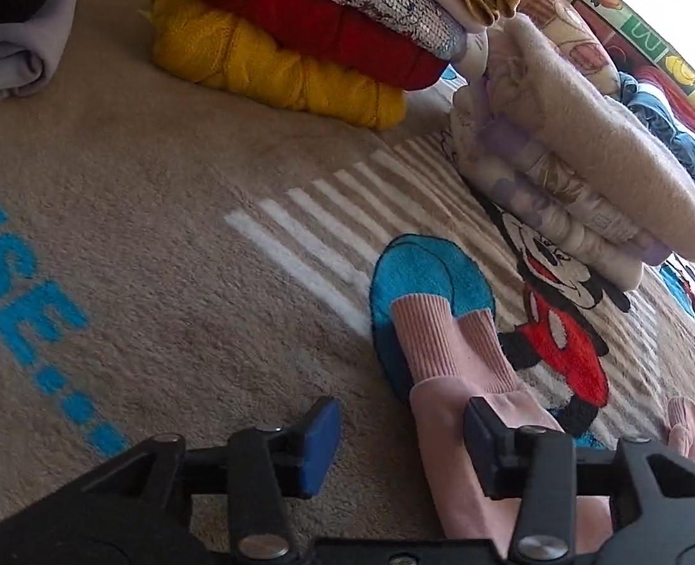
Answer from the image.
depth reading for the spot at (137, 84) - 22.8 cm
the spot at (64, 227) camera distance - 15.1 cm
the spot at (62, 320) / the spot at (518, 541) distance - 13.9 cm
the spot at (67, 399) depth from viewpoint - 11.6 cm
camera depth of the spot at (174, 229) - 17.9 cm
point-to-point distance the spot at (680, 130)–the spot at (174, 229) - 135.1 cm
